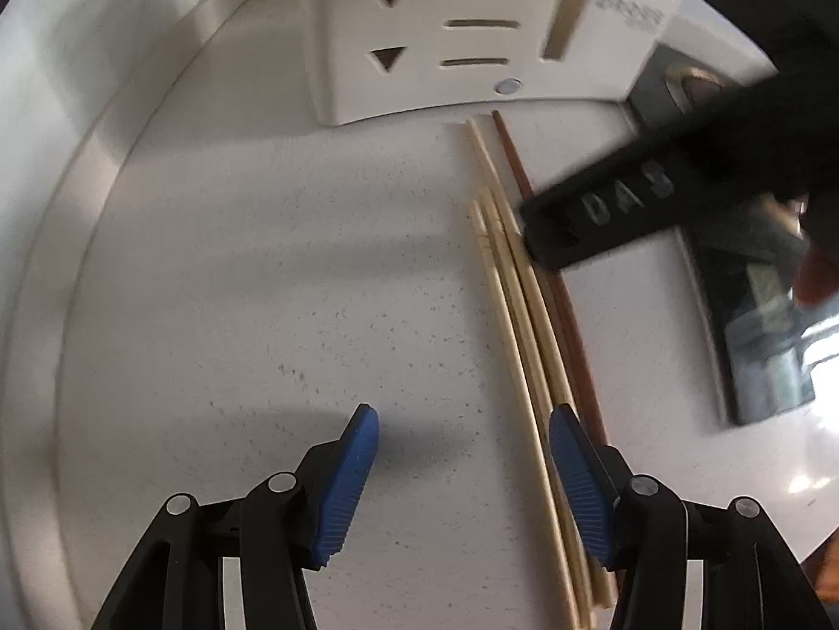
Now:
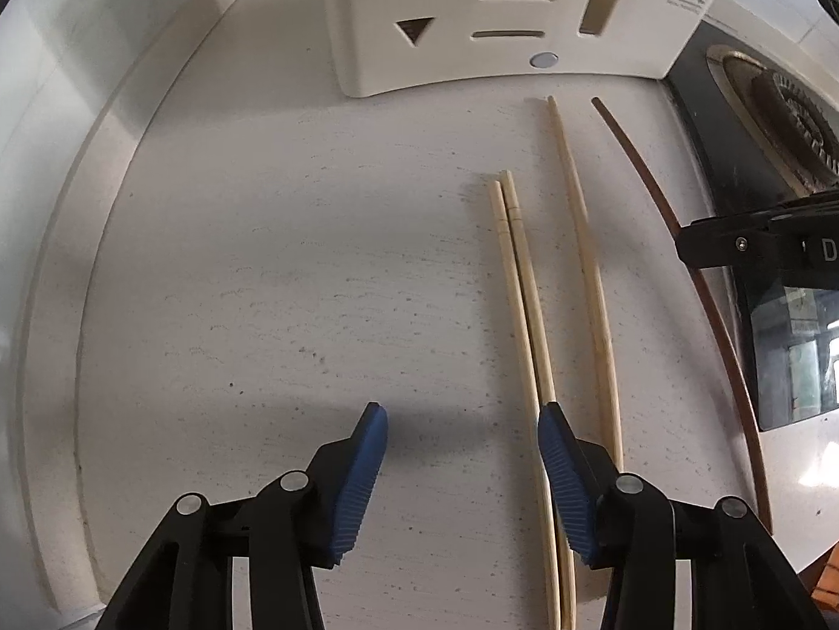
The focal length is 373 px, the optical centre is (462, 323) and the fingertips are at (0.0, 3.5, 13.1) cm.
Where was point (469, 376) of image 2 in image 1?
[448, 387]
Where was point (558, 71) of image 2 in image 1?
[522, 97]
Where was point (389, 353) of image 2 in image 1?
[368, 368]
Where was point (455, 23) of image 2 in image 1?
[425, 52]
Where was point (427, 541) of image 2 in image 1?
[416, 556]
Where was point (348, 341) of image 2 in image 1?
[326, 357]
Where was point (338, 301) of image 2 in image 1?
[316, 318]
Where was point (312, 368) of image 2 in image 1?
[292, 385]
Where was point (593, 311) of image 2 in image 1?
[566, 322]
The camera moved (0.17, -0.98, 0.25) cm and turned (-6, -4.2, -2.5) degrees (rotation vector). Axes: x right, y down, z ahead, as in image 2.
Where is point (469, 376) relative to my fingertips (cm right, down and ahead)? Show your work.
In image 1: (448, 387)
Lens distortion: small
With the camera's turn undone = (448, 387) rotated by (6, 4.2, 2.5) degrees = (473, 347)
Shift in y = 347 − 376 = -29 px
Pixels from centre = 347 − 323 = 24 px
Depth = (focal length × move down − pixels from centre × move ahead) ÷ shift = (373 × (-0.98) − 24 × 0.25) ÷ (-29) = (-365.54 − 6) ÷ (-29) = -371.54 ÷ (-29) = 12.8 cm
Right of the camera = (x − centre x) × depth ÷ focal length = (469 − 462) × 12.8 ÷ 373 = 0.2 cm
Down from the camera = (y − centre y) × depth ÷ focal length = (376 − 323) × 12.8 ÷ 373 = 1.8 cm
From the fingertips = (right, down, depth) − fingertips = (0.2, 1.8, 12.8) − (0.0, 3.5, 13.1) = (0.2, -1.7, -0.3) cm
Between the fingers? maybe
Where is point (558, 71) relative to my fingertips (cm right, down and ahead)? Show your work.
In image 1: (522, 97)
Lens distortion: too large to triangulate
Estimated depth ≈ 17.2 cm
Right of the camera ≈ 5.5 cm
Down from the camera ≈ -14.3 cm
From the fingertips = (right, down, depth) − fingertips = (5.5, -14.3, 17.2) − (0.0, 3.5, 13.1) = (5.5, -17.8, 4.1) cm
Between the fingers? no
